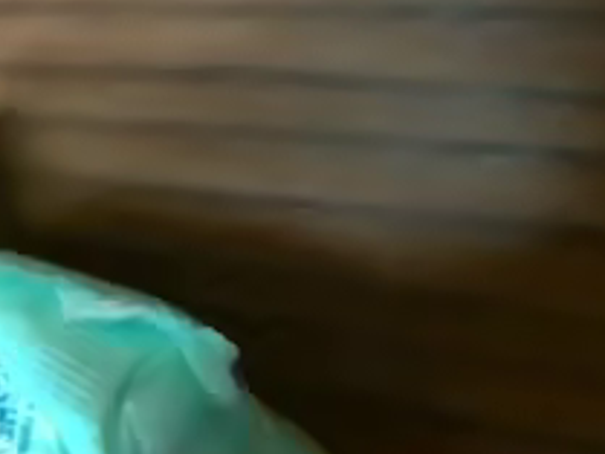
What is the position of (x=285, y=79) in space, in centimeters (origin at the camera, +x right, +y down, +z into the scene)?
(-0.2, -1.6, 10.2)

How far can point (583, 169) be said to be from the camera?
0.10 meters

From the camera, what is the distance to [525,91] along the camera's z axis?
95mm

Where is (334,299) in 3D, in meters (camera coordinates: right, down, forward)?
(0.004, 0.008, 0.107)

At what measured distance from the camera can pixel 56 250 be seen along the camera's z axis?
0.12 m

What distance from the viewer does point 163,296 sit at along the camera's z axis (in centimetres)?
11.3

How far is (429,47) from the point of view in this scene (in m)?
0.10

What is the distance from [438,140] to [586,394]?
31 millimetres

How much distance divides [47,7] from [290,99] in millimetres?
32

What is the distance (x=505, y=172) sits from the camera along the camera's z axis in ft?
0.32

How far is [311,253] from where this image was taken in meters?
0.11

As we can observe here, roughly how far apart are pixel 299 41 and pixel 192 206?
2.3cm

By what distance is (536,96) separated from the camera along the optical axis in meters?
0.10

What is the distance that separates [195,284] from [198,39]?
29 millimetres

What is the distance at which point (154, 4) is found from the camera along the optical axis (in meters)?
0.10

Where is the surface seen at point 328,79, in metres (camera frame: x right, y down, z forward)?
(0.003, -0.016, 0.101)

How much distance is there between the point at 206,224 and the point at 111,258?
0.01 m
